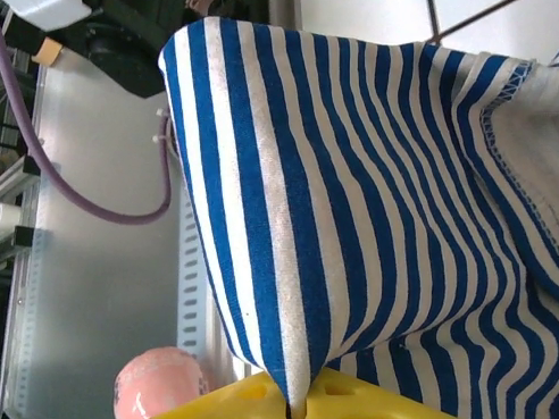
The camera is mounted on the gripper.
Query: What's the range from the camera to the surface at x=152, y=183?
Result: 0.457 m.
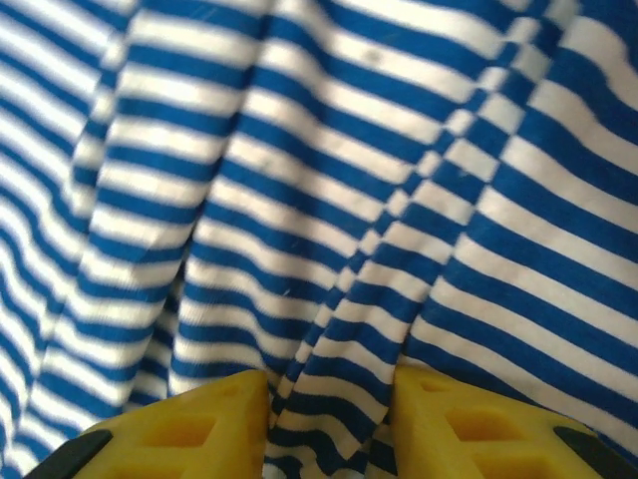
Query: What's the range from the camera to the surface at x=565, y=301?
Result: 0.075 m.
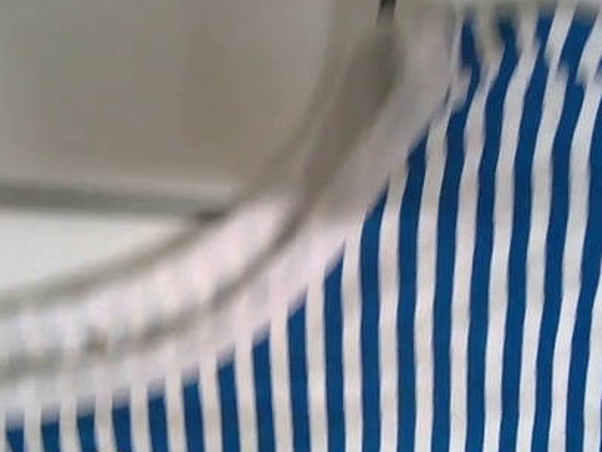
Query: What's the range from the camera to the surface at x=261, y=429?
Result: 0.156 m.
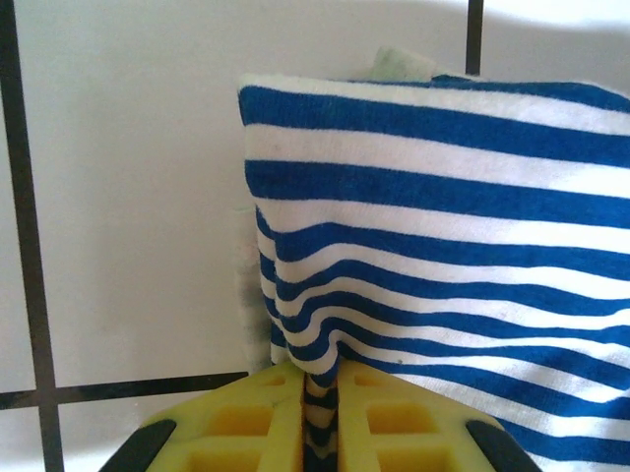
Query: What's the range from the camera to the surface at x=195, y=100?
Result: 0.082 m.
